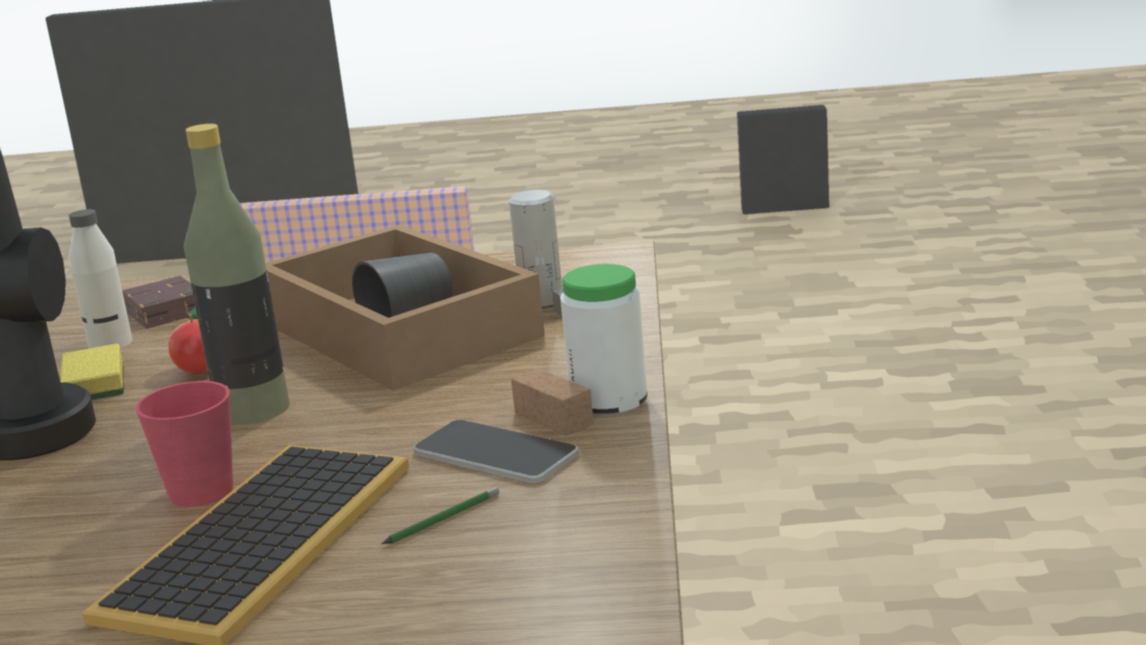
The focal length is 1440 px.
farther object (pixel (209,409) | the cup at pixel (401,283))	cup at pixel (401,283)
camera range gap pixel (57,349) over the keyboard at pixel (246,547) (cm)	53
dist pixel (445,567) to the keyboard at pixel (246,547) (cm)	17
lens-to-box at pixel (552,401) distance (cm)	138
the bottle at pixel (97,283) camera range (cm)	168
